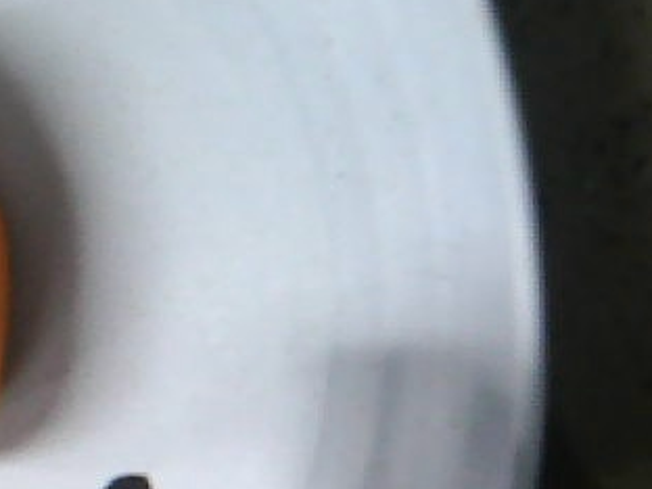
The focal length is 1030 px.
* **distance from camera to the point at (x=260, y=199) (inches):** 5.6
* **depth of the point at (x=598, y=178) (inches):** 5.0
* **direct distance the point at (x=224, y=479)–the point at (x=260, y=199) (inches):** 1.7
* **the point at (x=224, y=479) distance from viewpoint (inches):** 6.0
* **straight-line distance the point at (x=65, y=345) to the point at (x=19, y=377) (inches):** 0.5
